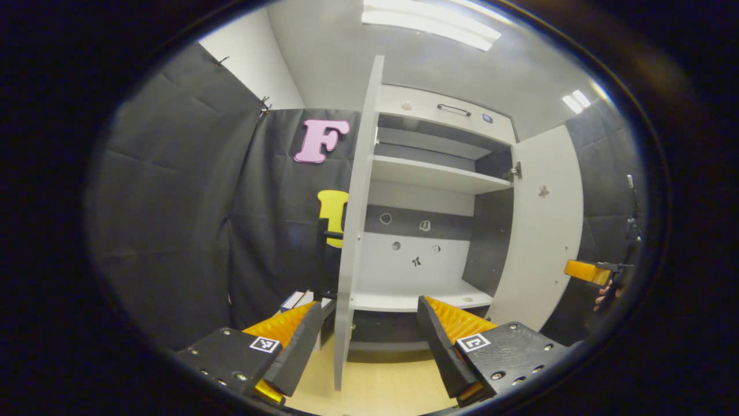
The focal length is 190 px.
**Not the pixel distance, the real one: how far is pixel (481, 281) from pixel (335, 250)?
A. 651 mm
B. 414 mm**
A.

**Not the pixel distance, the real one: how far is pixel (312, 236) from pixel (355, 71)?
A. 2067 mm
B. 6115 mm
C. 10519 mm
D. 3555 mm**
A.

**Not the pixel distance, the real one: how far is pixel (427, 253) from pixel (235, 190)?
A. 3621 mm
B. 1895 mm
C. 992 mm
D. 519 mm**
C.

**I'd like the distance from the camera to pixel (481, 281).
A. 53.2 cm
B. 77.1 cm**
A.

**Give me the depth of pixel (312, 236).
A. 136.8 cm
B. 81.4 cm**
B.

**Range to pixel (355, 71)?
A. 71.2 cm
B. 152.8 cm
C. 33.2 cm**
B.

